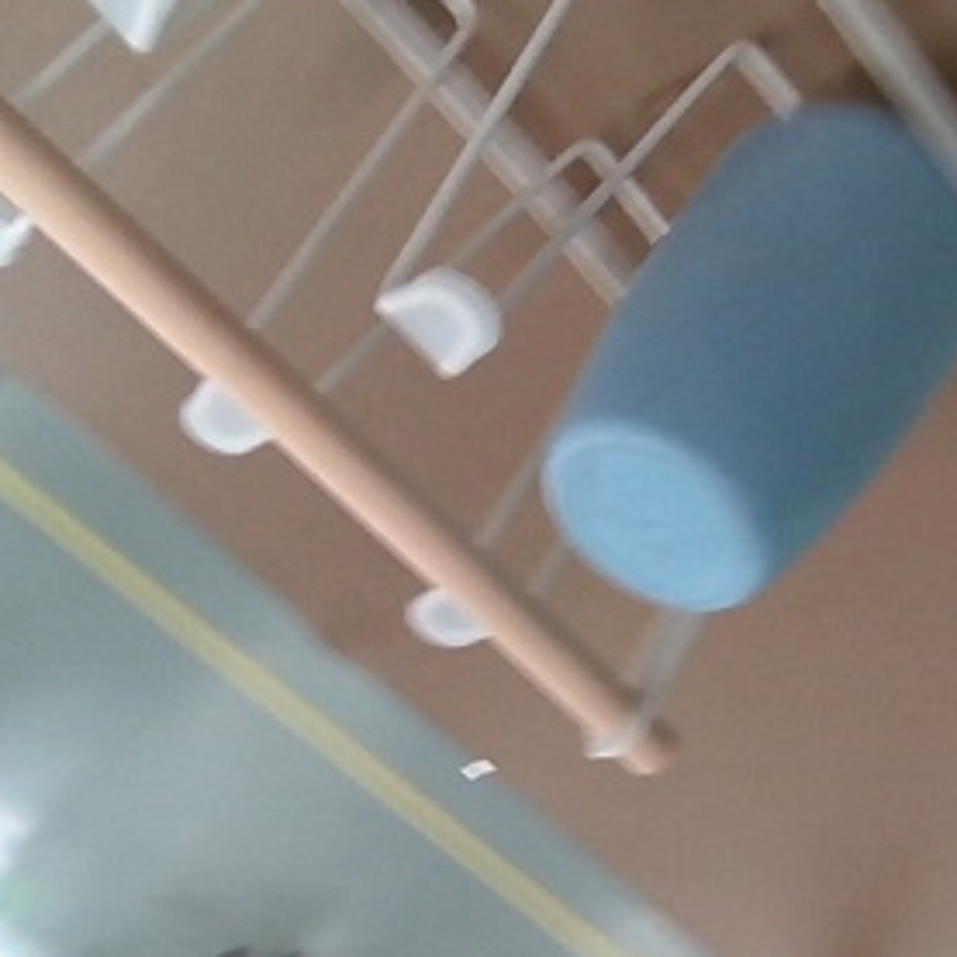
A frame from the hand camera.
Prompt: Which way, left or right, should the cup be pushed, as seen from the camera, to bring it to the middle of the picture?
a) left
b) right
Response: a

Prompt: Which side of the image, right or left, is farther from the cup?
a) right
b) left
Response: b

